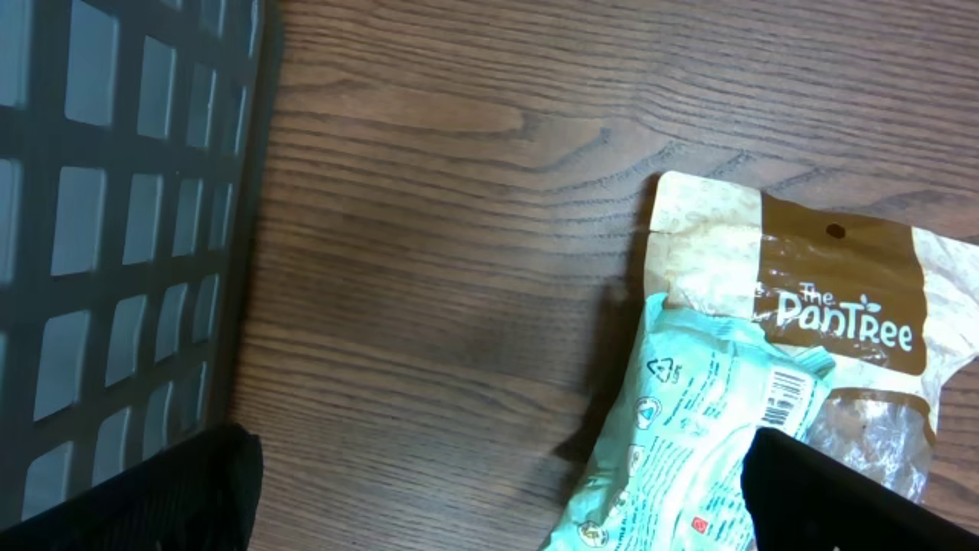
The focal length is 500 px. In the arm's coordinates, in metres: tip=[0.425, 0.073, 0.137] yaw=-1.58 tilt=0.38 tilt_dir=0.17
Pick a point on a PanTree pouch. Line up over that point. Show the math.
PanTree pouch: pixel (851, 283)
Going straight down, the gripper lands at: (509, 322)
Gap right in the image ≈ 0.136 m
Gap up in the image ≈ 0.024 m
Image right, in the arm's axes = (cos(yaw), sin(yaw)) = (cos(-1.58), sin(-1.58)) = (-0.009, -1.000)
Image up, in the arm's axes = (-sin(yaw), cos(yaw)) = (1.000, -0.009)
Move = gap right × image right + gap up × image up = 0.136 × (-0.009, -1.000) + 0.024 × (1.000, -0.009) = (0.023, -0.136) m
Target = tip + move = (0.425, 0.073) + (0.023, -0.136) = (0.448, -0.063) m
Length of the move = √(0.023² + (-0.136)²) = 0.138 m
Lined up before moving (within 0.02 m)? 0.138 ≥ 0.02, so no
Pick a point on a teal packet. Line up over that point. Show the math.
Teal packet: pixel (715, 384)
Going straight down, the gripper lands at: (509, 322)
Gap right in the image ≈ 0.076 m
Gap up in the image ≈ -0.011 m
Image right, in the arm's axes = (cos(yaw), sin(yaw)) = (cos(-1.58), sin(-1.58)) = (-0.009, -1.000)
Image up, in the arm's axes = (-sin(yaw), cos(yaw)) = (1.000, -0.009)
Move = gap right × image right + gap up × image up = 0.076 × (-0.009, -1.000) + (-0.011) × (1.000, -0.009) = (-0.012, -0.076) m
Target = tip + move = (0.425, 0.073) + (-0.012, -0.076) = (0.413, -0.003) m
Length of the move = √((-0.012)² + (-0.076)²) = 0.077 m
Lined up before moving (within 0.02 m)? 0.077 ≥ 0.02, so no
